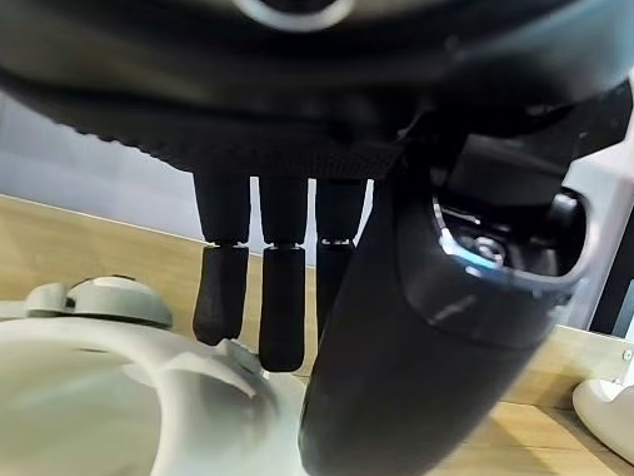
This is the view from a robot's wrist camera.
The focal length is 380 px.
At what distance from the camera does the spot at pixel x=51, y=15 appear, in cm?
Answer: 4.8
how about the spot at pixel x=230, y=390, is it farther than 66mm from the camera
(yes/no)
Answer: yes
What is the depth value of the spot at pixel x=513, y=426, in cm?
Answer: 37.2
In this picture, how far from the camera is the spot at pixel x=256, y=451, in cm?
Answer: 11.4
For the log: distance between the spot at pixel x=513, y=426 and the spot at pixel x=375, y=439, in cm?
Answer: 38.5
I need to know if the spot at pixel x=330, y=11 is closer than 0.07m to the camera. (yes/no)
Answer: yes
